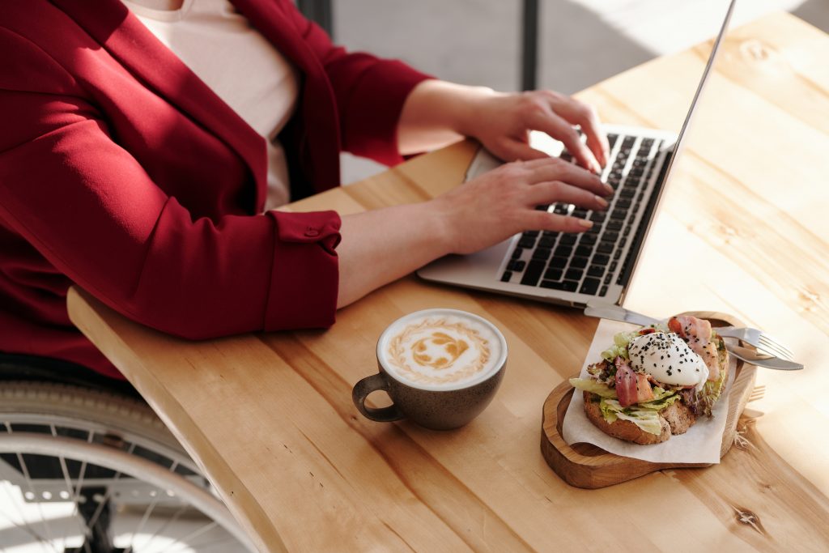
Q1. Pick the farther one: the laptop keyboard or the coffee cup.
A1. the laptop keyboard

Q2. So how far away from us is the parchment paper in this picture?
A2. roughly 38.4 inches

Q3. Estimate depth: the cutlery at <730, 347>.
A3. roughly 41.5 inches

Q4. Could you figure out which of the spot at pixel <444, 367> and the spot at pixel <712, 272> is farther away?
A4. the spot at pixel <712, 272>

